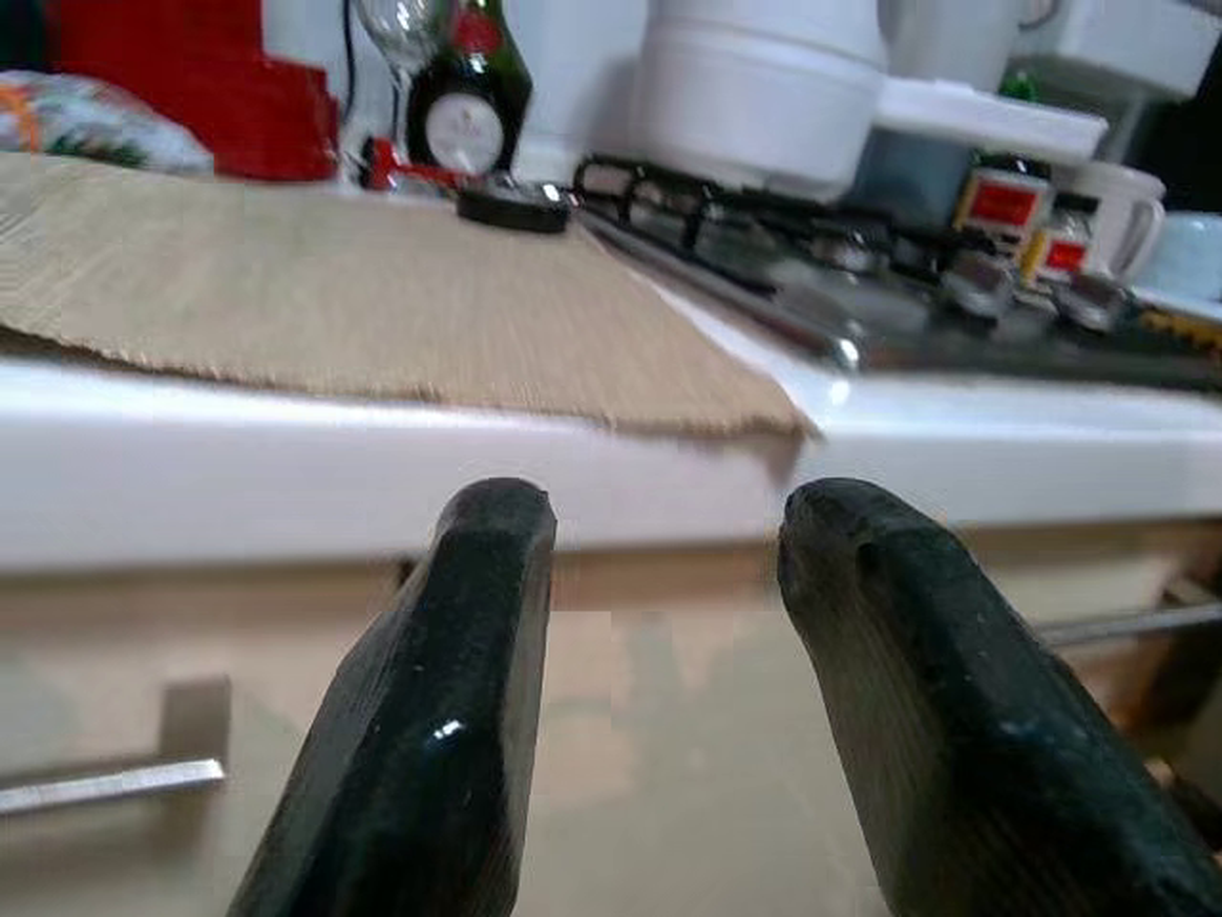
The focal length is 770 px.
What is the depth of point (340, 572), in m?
0.199
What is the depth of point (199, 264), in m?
0.244
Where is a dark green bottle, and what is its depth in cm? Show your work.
Pixel: (468, 100)
Opposite edges: (420, 73), (527, 97)
Size in the image = sqrt((527 - 420)^2 + (97 - 73)^2) = 110 px
Actual size: about 8.4 cm
Distance = focal length * actual size / size in the image = 770 * 8.4 / 110 = 58.8 cm
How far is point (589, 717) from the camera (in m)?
0.259
